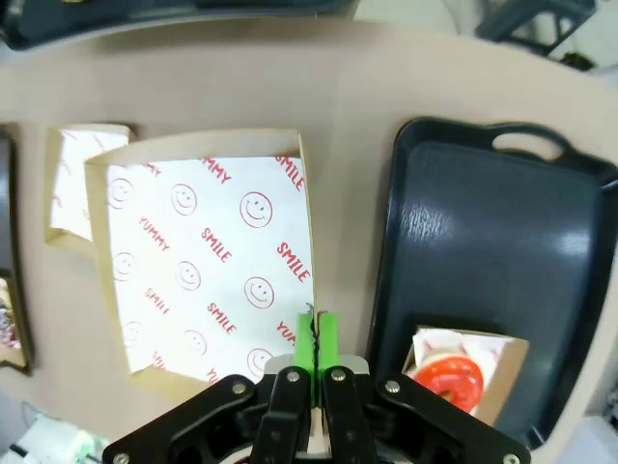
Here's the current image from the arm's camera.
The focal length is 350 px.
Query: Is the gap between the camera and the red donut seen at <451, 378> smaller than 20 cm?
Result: No.
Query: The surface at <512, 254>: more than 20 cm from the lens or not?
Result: Yes.
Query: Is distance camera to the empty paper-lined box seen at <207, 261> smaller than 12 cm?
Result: No.
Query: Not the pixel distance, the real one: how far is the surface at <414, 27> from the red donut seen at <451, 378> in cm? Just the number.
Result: 34.7
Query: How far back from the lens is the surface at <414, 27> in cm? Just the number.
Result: 29.5
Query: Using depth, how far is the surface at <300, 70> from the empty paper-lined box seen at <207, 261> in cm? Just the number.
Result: 22.4
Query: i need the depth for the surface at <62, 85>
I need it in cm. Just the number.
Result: 32.7
